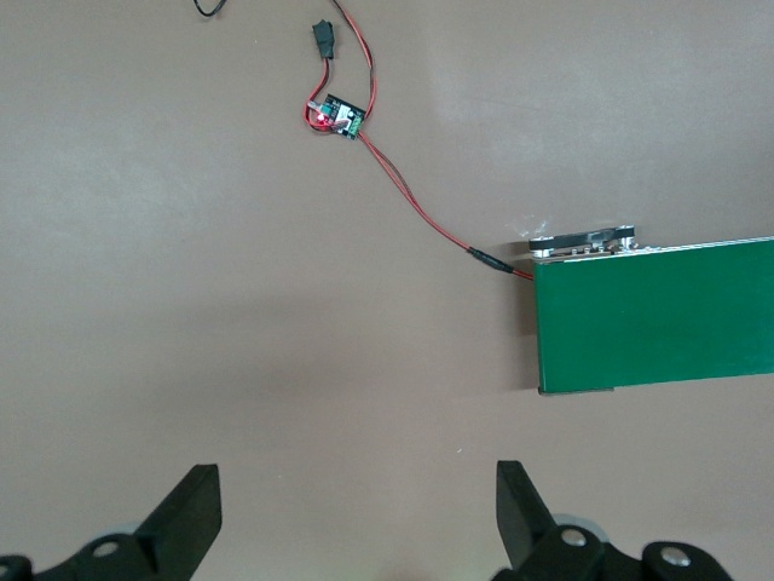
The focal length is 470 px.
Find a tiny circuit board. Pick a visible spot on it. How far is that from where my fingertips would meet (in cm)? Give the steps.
Where the fingertips would meet: at (361, 473), depth ≈ 16.4 cm
Tiny circuit board: at (342, 114), depth ≈ 54.1 cm
Forward = object depth - fingertip depth = 54.1 - 16.4 = 37.7 cm
Right of the fingertips ≈ -4.5 cm
Down from the fingertips ≈ -27.2 cm
Straight-line distance = √(forward² + right² + down²) = √(37.7² + (-4.5)² + (-27.2)²) = 46.7 cm
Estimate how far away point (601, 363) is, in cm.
51.7
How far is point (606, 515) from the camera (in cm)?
63.1
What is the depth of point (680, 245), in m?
0.56
